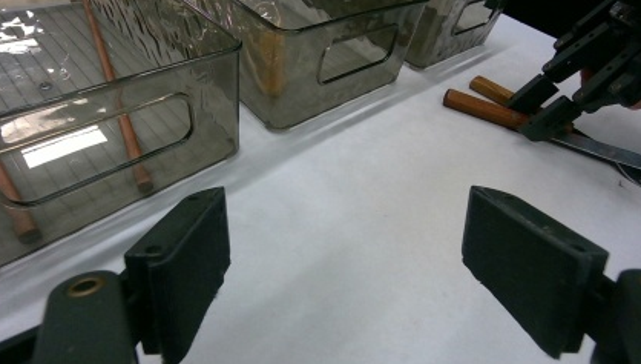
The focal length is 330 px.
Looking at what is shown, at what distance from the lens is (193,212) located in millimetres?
81

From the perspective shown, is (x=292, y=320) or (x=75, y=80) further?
(x=75, y=80)

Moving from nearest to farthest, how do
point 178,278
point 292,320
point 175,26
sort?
point 178,278 < point 292,320 < point 175,26

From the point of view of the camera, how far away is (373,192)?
22.3 centimetres

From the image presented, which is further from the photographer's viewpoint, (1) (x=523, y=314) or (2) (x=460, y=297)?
(2) (x=460, y=297)

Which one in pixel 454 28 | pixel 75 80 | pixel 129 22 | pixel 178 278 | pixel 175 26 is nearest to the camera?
pixel 178 278

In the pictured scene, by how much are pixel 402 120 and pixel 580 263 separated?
23.0 centimetres

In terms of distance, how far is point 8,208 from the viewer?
0.446 ft

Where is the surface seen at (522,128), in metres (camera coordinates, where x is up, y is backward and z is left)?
(0.047, -0.291, -0.177)

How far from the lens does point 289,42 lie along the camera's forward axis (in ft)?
0.63

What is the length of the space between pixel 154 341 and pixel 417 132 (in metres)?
0.25

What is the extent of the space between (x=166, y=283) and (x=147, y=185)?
13.7 cm

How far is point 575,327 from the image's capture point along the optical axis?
2.64 inches

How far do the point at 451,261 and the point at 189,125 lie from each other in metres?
0.17

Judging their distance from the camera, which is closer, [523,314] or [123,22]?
[523,314]

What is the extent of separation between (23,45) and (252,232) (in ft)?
0.82

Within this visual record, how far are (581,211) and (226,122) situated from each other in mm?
260

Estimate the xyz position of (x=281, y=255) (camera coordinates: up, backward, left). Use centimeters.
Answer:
(-4.0, -18.1, 2.1)

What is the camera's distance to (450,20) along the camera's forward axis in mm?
311

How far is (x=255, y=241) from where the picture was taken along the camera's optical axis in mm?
184

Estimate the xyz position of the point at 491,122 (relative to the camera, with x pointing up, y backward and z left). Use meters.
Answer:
(0.055, -0.303, -0.156)

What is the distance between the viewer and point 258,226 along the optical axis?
191mm

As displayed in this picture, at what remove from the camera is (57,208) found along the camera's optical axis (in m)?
0.15
